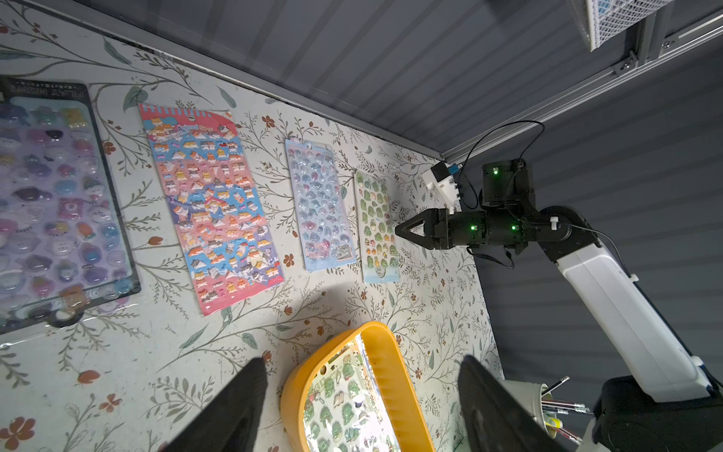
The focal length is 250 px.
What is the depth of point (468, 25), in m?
0.39
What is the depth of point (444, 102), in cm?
57.0
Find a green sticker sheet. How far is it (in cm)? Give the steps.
Location: (377, 239)
Edges: (372, 177), (382, 283)
Size in pixels = √((382 - 372)² + (283 - 177)²) = 106 px
Actual size ≈ 19.6 cm
Distance = focal length × actual size / size in pixels = 250 × 19.6 / 106 = 46.2 cm
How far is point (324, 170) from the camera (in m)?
0.42
